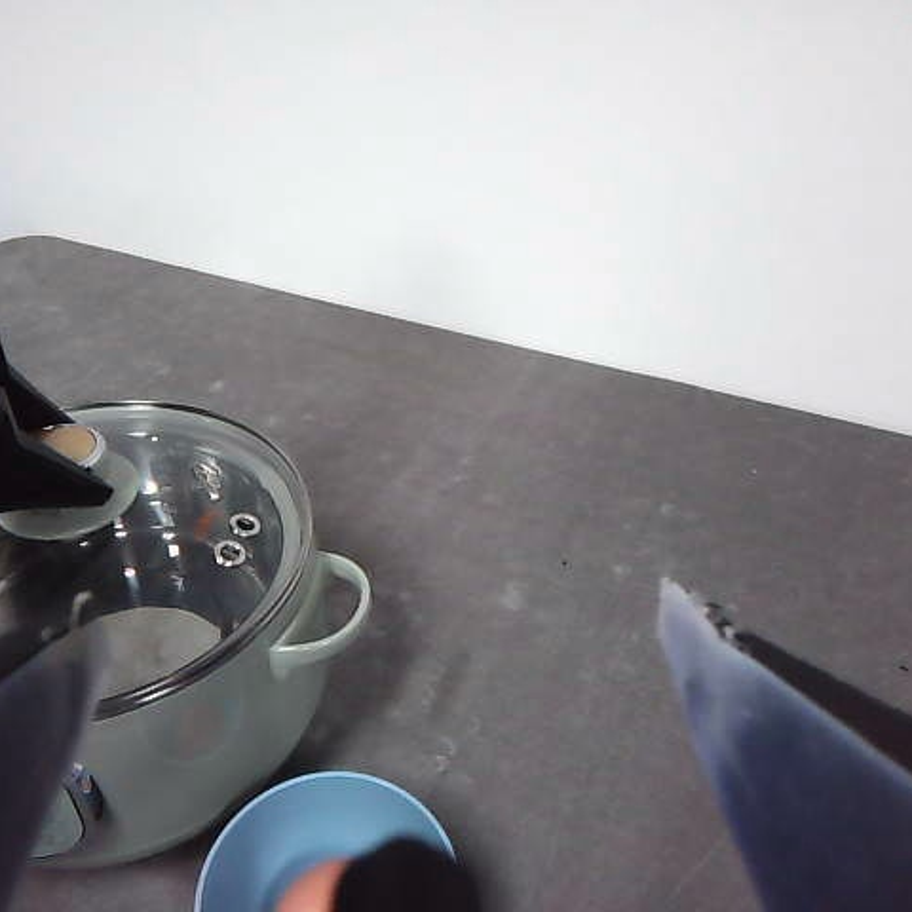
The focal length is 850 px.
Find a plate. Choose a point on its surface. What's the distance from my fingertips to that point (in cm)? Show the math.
Where the fingertips would meet: pixel (390, 618), depth: about 13.4 cm
Plate: pixel (253, 844), depth: about 41.4 cm
Forward = object depth - fingertip depth = 41.4 - 13.4 = 28.0 cm
Right of the fingertips: about -6.6 cm
Down from the fingertips: about 16.3 cm
Straight-line distance = sqrt(forward^2 + right^2 + down^2) = sqrt(28.0^2 + (-6.6)^2 + 16.3^2) = 33.1 cm
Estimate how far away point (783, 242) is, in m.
0.70
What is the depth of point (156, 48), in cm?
84.1
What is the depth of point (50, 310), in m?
0.90
